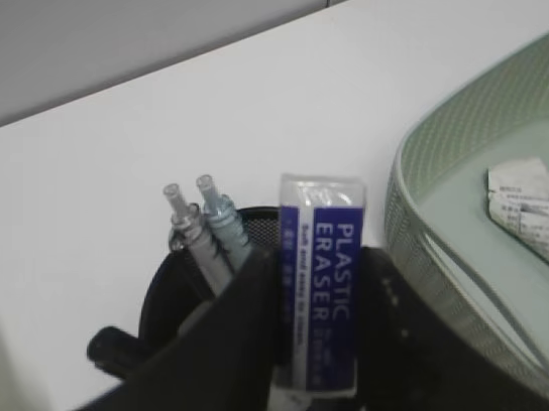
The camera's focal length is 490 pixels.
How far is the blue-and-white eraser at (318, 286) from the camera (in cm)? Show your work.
Real span ≈ 1.5 cm
Endpoints: (282, 284), (353, 288)
Span in pixels = √((353 − 282)² + (288 − 284)²) = 71 px
Distance = focal length × real span ÷ span in pixels = 490 × 1.5 ÷ 71 = 10.4 cm
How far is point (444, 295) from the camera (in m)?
0.217
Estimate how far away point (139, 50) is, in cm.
34.0
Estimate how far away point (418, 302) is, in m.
0.092
